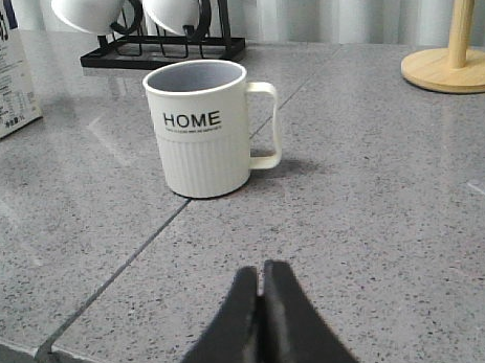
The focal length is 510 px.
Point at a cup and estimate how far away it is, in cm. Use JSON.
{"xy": [196, 97], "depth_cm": 38.3}
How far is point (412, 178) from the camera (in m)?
0.44
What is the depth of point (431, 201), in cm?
40.6
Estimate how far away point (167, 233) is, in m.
0.40
